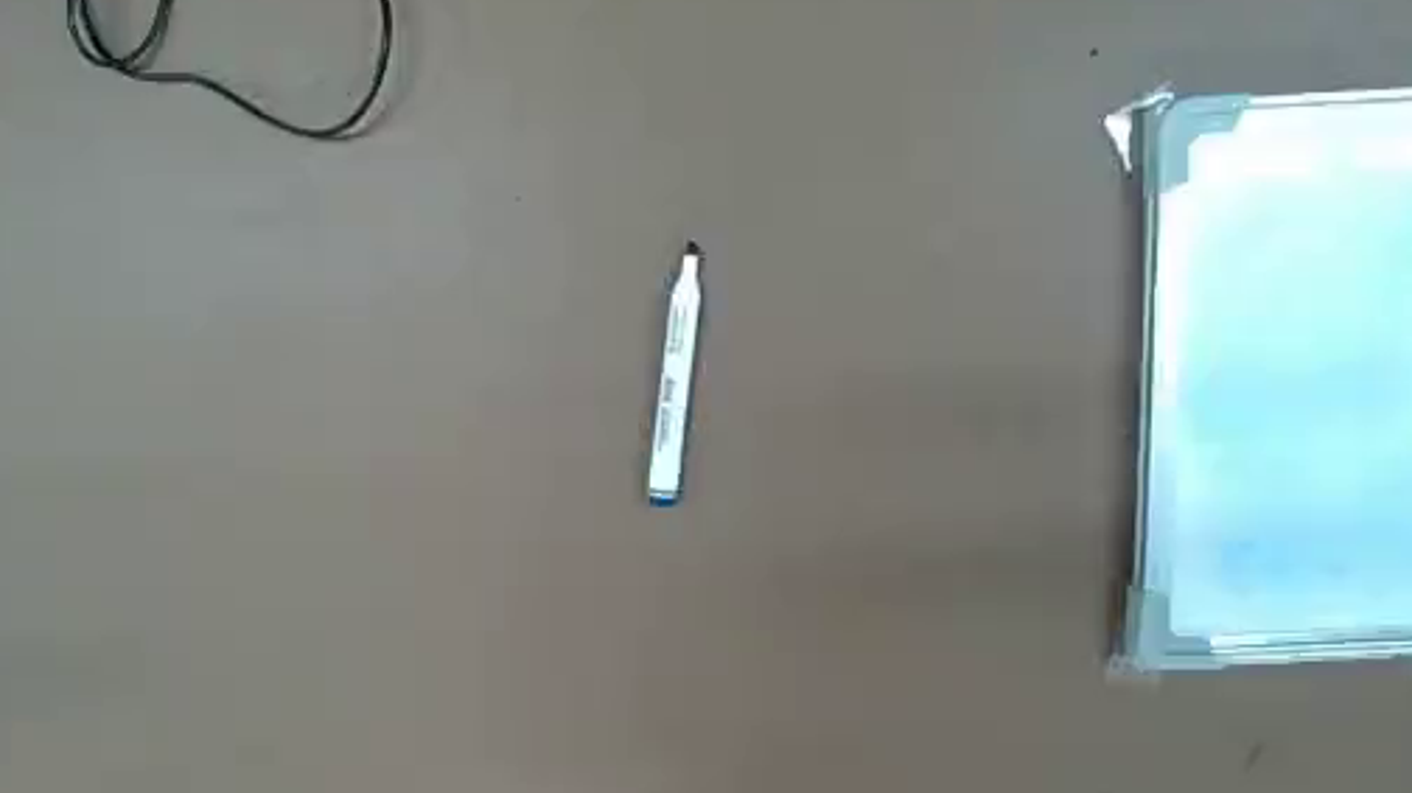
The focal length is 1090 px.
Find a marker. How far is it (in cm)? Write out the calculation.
Position in the image: (684, 298)
Opposite edges: (662, 505), (689, 243)
Apparent size = √((689 - 662)² + (505 - 243)²) = 263 px
Physical size ≈ 13.7 cm
Depth = focal length × physical size / apparent size = 1090 × 13.7 / 263 = 56.8 cm
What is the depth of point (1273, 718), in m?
0.607
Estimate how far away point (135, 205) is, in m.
0.567
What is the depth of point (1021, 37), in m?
0.544
